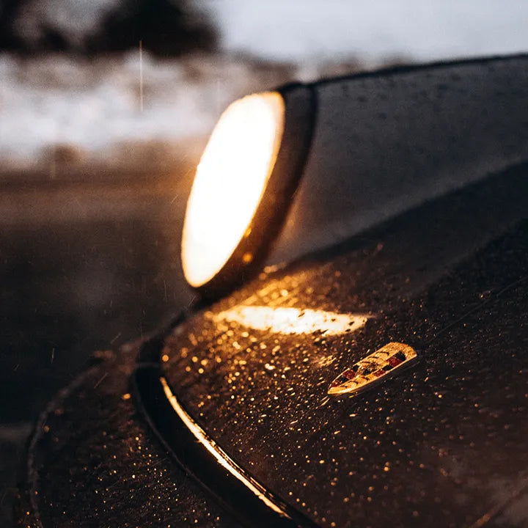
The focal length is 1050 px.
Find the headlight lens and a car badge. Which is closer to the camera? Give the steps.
Headlight lens: at (230, 182), depth: about 85.0 cm
Car badge: at (372, 369), depth: about 65.5 cm
Depths: 65.5 < 85.0
Closer: car badge
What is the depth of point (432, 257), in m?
0.752
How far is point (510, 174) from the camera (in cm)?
81.9
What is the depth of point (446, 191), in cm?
82.6
